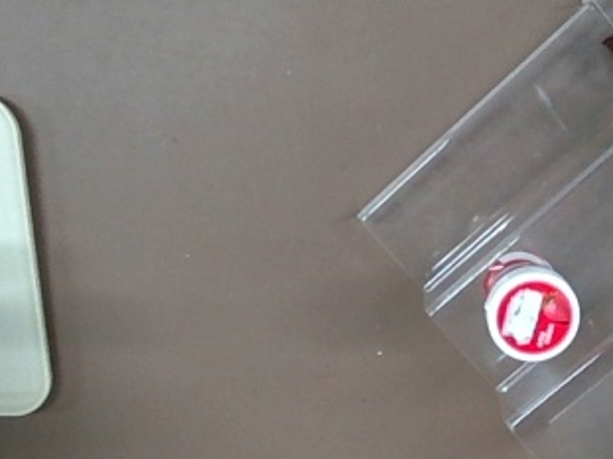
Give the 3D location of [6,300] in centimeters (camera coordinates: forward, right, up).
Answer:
(65.1, -22.9, -5.7)

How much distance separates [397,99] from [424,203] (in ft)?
0.258

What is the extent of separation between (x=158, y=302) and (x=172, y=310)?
0.039ft

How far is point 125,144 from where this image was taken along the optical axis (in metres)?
0.618

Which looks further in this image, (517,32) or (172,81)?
(172,81)

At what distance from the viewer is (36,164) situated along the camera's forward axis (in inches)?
24.88

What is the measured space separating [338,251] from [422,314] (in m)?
0.081

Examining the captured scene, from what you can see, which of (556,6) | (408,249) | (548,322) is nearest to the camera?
(548,322)

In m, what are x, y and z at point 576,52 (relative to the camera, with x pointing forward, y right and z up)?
(0.545, 0.190, 0.126)

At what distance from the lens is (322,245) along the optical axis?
604 mm

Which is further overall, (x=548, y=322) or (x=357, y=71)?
(x=357, y=71)

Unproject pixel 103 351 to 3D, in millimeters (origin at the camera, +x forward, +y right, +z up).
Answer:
(648, -159, -98)

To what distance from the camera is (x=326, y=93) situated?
0.584m

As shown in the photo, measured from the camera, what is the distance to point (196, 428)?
64.6cm

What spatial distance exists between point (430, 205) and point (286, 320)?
14.3 centimetres

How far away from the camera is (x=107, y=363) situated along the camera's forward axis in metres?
0.649

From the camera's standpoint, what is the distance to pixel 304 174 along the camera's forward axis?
1.959ft

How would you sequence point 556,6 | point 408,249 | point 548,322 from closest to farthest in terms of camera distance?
point 548,322, point 556,6, point 408,249

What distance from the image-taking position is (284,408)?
629 millimetres

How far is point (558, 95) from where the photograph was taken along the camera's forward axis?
0.552 m

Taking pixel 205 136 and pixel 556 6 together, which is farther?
pixel 205 136

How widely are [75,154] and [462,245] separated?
0.295m

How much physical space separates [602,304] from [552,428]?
0.102 meters
